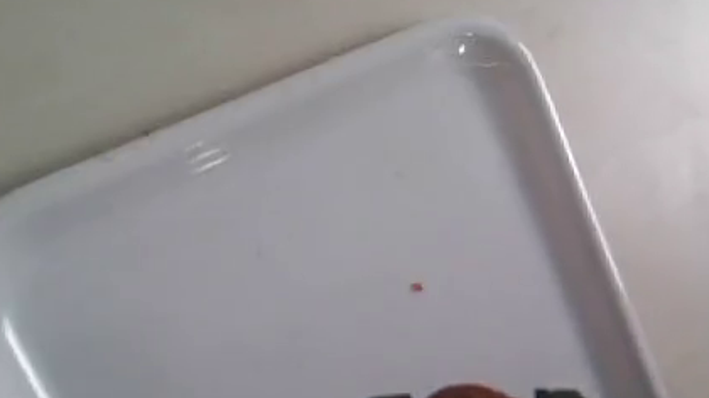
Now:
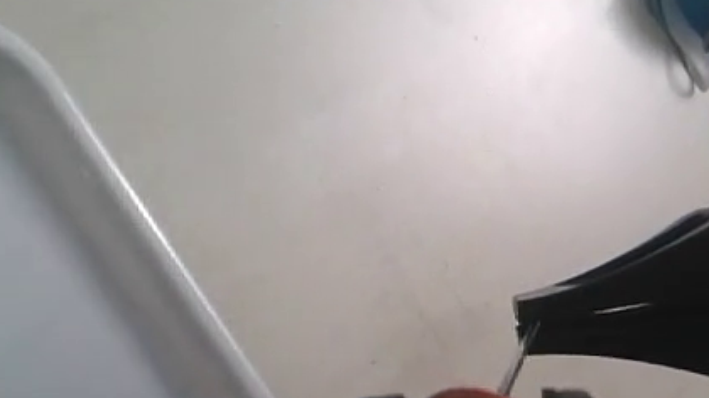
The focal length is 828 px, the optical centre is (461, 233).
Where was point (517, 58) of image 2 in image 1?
out of view
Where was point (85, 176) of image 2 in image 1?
[548, 154]
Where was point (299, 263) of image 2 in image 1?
[674, 248]
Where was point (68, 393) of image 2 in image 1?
[521, 322]
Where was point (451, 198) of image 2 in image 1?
out of view
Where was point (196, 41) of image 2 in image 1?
[621, 53]
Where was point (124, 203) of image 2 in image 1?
[571, 179]
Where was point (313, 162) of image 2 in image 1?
[691, 163]
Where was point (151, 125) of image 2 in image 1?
[586, 119]
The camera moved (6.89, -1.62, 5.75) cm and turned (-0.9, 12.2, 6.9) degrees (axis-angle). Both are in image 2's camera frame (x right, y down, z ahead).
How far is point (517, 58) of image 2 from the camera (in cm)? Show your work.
In image 1: out of view, so can't triangulate
Depth: about 39.5 cm
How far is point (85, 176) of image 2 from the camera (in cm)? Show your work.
In image 1: (548, 154)
Lens distortion: small
With the camera's turn undone = (548, 154) rotated by (0.9, -12.2, -6.9) degrees = (360, 141)
Disparity in x = 360 - 85 = 275 px
Pixels from centre = 360 - 461 = -101 px
Depth = (focal length * move right - pixels from centre * move ahead) / disparity = (828 * 6.89 - (-101) * 5.75) / 275 = (5704.92 - (-580.75)) / 275 = 6285.67 / 275 = 22.9 cm
